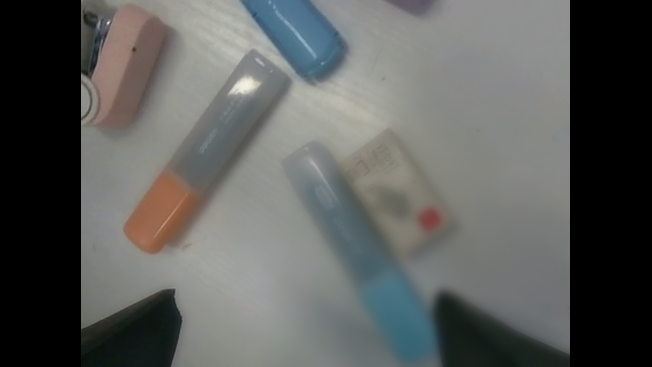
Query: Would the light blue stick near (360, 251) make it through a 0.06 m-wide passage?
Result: Yes.
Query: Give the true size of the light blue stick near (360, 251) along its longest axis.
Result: 0.117 m.
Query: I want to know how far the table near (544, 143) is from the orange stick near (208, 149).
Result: 0.160 m.
